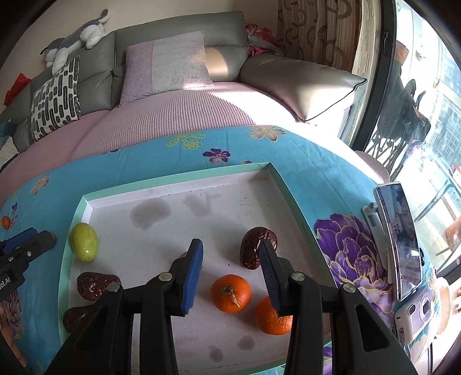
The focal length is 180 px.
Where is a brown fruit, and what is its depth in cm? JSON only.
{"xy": [253, 237], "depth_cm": 16.7}
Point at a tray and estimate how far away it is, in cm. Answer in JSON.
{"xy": [144, 223], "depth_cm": 20.9}
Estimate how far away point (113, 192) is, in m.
0.215
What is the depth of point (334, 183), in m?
0.256
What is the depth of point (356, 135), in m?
0.770
